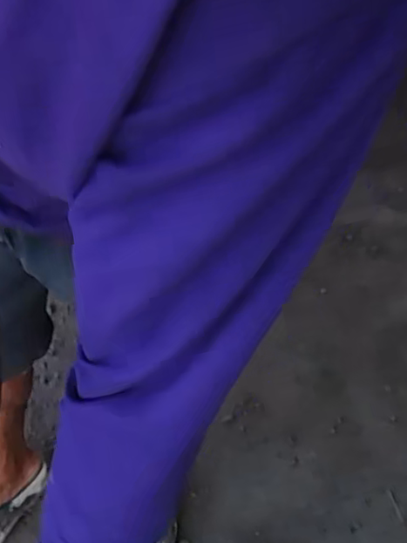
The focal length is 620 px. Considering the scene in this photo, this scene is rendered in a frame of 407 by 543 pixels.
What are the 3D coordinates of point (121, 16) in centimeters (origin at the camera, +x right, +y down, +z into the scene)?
(-1.9, -5.9, 14.9)

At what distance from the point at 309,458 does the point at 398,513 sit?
0.184m

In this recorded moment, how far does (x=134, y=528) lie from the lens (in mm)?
321

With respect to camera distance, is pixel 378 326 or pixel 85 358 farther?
pixel 378 326

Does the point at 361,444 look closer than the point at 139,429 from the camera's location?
No

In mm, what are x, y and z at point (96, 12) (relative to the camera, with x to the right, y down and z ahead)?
(-26, -62, 154)

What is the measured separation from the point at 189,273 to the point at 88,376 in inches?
4.99

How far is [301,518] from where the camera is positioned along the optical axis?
1109 millimetres

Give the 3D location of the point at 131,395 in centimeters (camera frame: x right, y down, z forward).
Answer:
(-3.6, 6.1, 29.9)

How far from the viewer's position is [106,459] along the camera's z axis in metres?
0.320

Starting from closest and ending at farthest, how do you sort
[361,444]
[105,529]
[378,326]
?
[105,529], [361,444], [378,326]

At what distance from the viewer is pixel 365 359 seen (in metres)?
1.325

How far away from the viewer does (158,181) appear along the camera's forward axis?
18.5cm

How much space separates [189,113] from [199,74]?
1.3 cm

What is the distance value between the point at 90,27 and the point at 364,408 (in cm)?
119.4

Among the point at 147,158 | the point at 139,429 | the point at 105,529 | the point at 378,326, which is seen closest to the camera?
the point at 147,158

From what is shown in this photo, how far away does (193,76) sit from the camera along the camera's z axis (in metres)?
0.150

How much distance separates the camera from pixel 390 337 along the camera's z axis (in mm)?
1364

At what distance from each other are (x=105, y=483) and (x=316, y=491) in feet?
2.971

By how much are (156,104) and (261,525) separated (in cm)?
107.1

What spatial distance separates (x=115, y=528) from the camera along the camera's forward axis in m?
0.327

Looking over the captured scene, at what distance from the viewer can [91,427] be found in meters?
0.327

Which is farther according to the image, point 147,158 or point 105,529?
point 105,529
